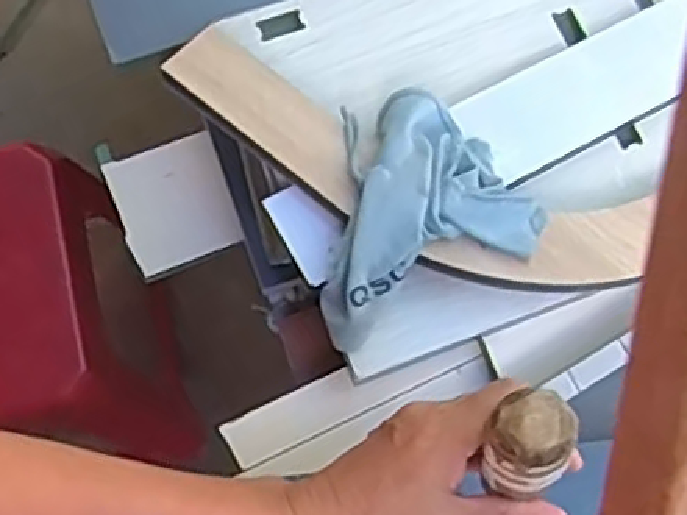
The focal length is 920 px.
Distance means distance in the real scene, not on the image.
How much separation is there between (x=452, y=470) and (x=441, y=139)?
27.4 cm

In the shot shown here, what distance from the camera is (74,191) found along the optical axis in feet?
2.993

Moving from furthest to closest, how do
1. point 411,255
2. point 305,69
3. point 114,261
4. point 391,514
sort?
point 114,261
point 305,69
point 411,255
point 391,514

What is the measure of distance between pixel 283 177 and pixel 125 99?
82.7 centimetres

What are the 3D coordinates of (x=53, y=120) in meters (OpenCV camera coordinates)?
(-0.428, -0.202, 1.369)

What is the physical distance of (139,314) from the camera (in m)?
1.302

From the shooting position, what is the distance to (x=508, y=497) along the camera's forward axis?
1.304 feet

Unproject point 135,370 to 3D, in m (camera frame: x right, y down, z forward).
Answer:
(-0.297, 0.161, 1.320)

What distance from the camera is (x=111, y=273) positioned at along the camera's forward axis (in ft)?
4.266

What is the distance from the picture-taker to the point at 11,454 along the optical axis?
0.353 metres

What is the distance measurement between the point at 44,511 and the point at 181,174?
0.390m

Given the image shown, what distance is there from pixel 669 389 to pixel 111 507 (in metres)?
0.247

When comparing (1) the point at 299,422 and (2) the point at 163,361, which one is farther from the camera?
(2) the point at 163,361

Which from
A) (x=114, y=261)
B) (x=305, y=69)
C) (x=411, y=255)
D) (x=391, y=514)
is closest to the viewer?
(x=391, y=514)

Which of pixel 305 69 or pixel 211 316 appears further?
pixel 211 316

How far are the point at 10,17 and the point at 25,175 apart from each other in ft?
2.398

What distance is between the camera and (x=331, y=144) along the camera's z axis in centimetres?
61.5

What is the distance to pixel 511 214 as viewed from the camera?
592 mm

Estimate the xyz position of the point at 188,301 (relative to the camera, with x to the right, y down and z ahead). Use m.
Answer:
(-0.219, 0.063, 1.305)

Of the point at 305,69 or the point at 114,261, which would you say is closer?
the point at 305,69

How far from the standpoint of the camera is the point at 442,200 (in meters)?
0.581

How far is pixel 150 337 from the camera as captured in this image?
131.3 centimetres

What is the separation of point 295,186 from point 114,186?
0.543 feet
